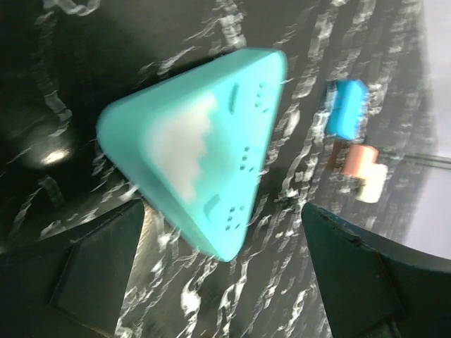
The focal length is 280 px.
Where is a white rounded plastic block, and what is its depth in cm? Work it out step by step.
Location: (370, 191)
Edge pixels: (366, 202), (381, 164)
Apparent size = √((381 - 366)² + (202 - 164)²) = 41 px
Physical size ≈ 6.6 cm
Depth = focal length × physical size / apparent size = 280 × 6.6 / 41 = 45.1 cm
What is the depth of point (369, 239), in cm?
9.3
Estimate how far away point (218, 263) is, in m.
0.24
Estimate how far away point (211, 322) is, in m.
0.25
